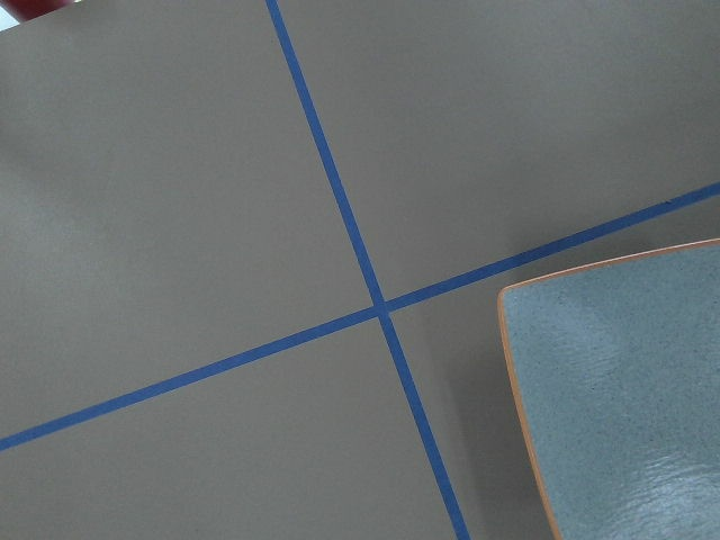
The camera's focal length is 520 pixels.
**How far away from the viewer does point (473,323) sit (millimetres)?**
450mm

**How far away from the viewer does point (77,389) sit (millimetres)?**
465mm

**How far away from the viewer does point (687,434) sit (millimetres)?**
379mm

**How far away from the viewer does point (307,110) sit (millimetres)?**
495mm

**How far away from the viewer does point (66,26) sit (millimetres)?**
527mm

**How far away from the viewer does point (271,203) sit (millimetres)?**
482mm

